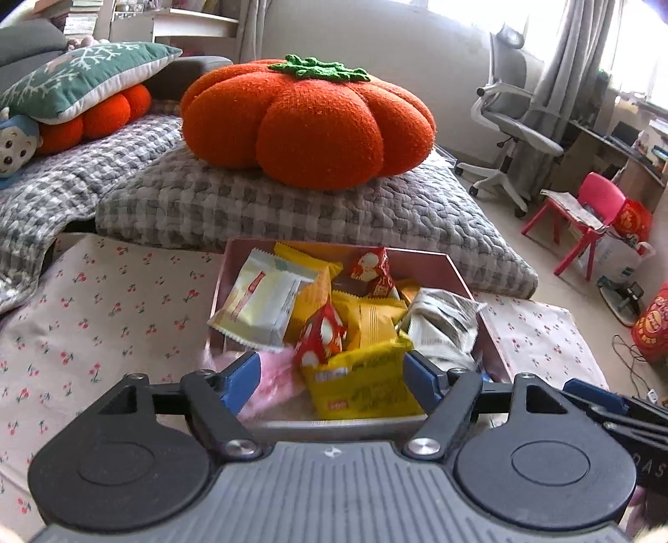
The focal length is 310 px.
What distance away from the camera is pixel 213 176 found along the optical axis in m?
0.34

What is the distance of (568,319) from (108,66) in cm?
91.1

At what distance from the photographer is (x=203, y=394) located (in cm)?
8.2

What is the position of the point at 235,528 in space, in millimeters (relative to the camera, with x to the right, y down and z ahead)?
(-16, 40, 38)

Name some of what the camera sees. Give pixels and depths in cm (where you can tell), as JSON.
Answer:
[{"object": "big orange pumpkin cushion", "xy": [304, 121], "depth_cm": 28.3}, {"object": "white packet", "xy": [259, 301], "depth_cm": 23.3}, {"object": "red stool", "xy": [604, 196]}, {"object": "cherry-print cloth", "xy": [104, 317], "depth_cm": 25.3}, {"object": "pink open box", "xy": [454, 272], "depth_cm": 33.6}, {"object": "grey checked quilt", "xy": [292, 208], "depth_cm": 34.9}]

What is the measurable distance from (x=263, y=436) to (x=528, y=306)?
0.40m

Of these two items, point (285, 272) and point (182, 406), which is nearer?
point (182, 406)

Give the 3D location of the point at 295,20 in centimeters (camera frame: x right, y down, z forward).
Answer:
(-22.6, -167.8, 143.8)

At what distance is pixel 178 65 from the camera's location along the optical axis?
0.54 metres

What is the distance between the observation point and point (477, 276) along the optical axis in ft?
1.27

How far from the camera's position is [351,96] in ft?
1.01

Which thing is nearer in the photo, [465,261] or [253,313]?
[253,313]

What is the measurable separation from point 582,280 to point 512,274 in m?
1.26

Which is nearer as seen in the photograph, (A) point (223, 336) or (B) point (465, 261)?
(A) point (223, 336)

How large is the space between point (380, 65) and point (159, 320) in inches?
81.66

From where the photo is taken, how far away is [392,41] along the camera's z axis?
1.53 m

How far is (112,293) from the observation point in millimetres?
275

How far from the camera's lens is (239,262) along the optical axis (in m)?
0.32
